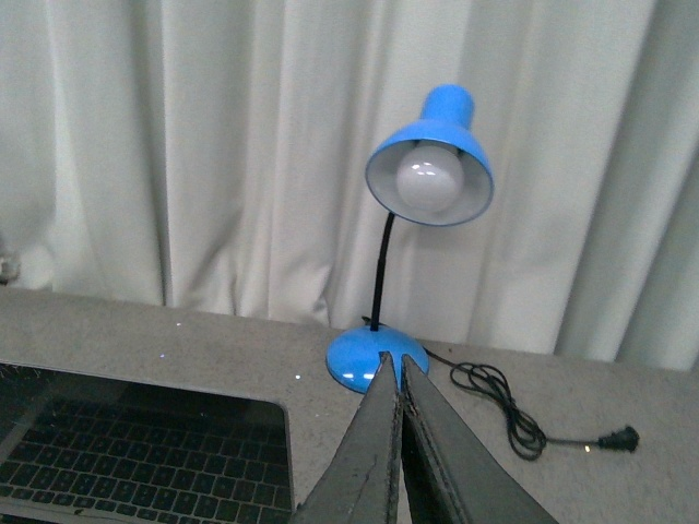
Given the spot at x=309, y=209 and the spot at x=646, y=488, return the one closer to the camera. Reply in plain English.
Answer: The nearer one is the spot at x=646, y=488.
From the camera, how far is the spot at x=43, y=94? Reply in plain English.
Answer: Roughly 60.6 centimetres.
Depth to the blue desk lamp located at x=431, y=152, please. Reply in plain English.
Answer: Maybe 38.2 centimetres.
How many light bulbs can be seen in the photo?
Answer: There is one light bulb.
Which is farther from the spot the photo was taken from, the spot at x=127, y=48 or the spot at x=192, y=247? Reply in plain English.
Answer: That would be the spot at x=192, y=247.
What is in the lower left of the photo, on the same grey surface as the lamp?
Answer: A laptop with a black keyboard is in the lower left, on the grey surface.
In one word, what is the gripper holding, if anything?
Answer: Nothing
